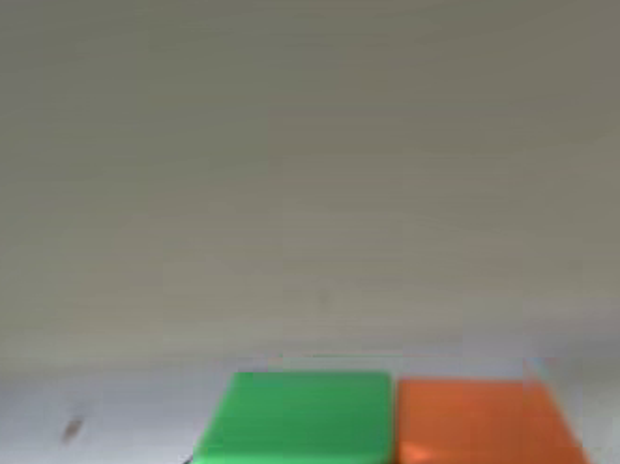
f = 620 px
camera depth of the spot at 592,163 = 11.0 in
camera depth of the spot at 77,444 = 11.6 in
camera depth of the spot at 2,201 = 12.3 in
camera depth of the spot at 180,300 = 13.0 in
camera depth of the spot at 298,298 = 12.6 in
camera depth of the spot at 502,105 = 10.5 in
